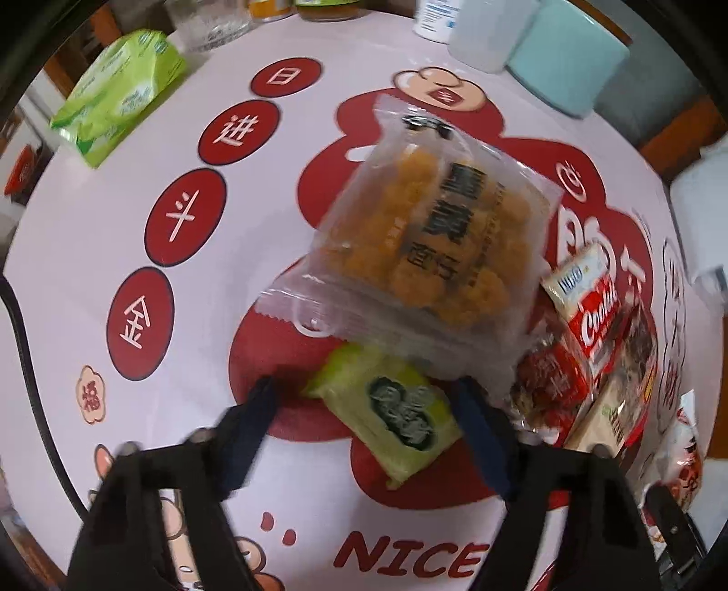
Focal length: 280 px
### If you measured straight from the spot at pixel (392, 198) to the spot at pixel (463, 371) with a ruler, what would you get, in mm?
That's roughly 74mm.

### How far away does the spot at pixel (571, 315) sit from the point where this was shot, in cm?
Roughly 12.4cm from the viewpoint.

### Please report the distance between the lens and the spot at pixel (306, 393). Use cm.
Roughly 12.0cm.

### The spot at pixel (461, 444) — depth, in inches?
Its depth is about 4.8in.

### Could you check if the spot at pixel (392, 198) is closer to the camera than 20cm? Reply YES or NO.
YES

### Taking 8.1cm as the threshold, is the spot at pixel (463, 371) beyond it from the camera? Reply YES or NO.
YES

